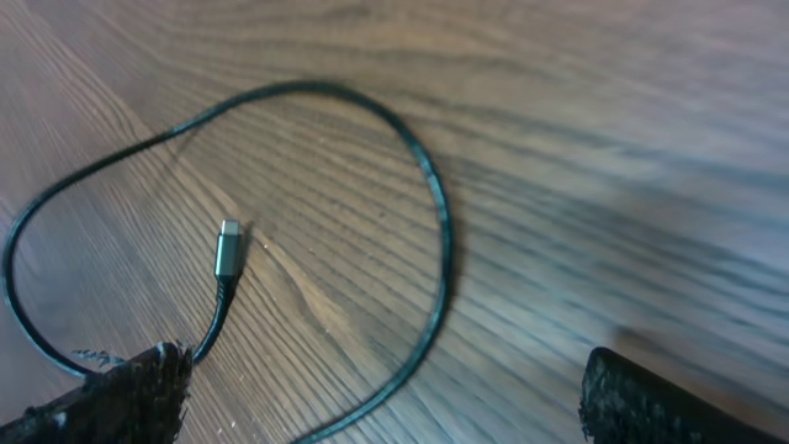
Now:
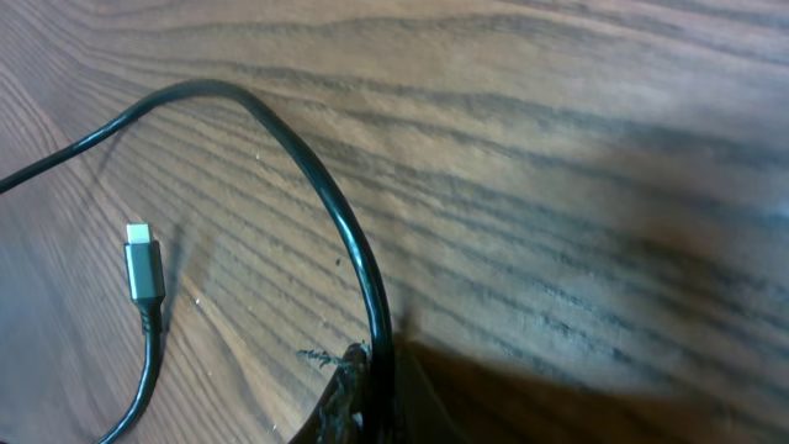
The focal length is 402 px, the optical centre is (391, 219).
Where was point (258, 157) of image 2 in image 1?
[321, 141]
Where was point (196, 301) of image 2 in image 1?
[265, 246]
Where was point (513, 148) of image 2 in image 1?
[504, 142]
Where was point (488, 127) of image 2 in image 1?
[489, 128]
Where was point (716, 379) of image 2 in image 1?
[610, 275]
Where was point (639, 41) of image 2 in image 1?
[582, 82]
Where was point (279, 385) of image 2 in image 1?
[332, 302]
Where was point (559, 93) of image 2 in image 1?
[534, 110]
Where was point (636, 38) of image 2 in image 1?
[580, 80]
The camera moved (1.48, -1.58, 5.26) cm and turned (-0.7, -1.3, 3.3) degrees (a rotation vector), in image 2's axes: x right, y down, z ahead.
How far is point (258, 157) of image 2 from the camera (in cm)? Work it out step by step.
In image 1: (321, 141)
Lens distortion: small
Corrected for the turn = (321, 141) rotated by (0.7, 1.3, -3.3) degrees = (326, 140)
Shift in x = 326 − 258 = 68 px
Pixels from centre = 326 − 391 = -65 px
Depth = (focal length × move right − pixels from centre × move ahead) ÷ shift = (402 × 1.48 − (-65) × 5.26) ÷ 68 = (594.96 − (-341.9)) ÷ 68 = 936.86 ÷ 68 = 13.8 cm
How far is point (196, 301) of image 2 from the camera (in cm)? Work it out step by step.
In image 1: (265, 246)
Lens distortion: small
Corrected for the turn = (265, 246) rotated by (0.7, 1.3, -3.3) degrees = (277, 248)
Shift in x = 277 − 196 = 81 px
Pixels from centre = 277 − 391 = -114 px
Depth = (focal length × move right − pixels from centre × move ahead) ÷ shift = (402 × 1.48 − (-114) × 5.26) ÷ 81 = (594.96 − (-599.64)) ÷ 81 = 1194.6 ÷ 81 = 14.7 cm
